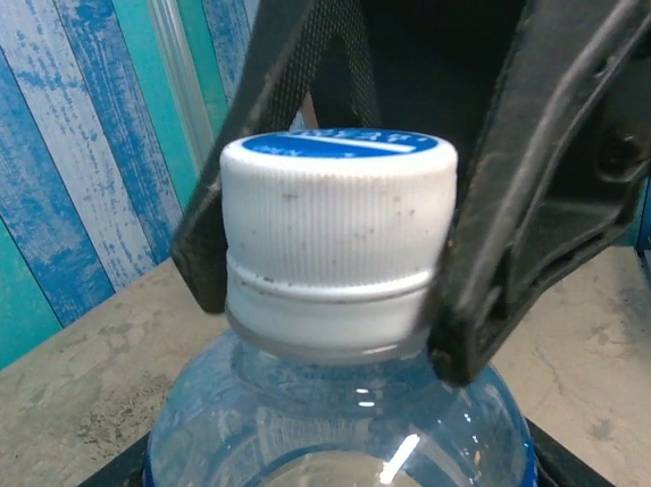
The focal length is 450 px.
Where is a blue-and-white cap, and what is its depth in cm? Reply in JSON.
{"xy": [339, 232], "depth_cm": 4.7}
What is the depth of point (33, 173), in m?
0.582
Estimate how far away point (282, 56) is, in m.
0.079
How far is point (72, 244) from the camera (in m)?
0.633
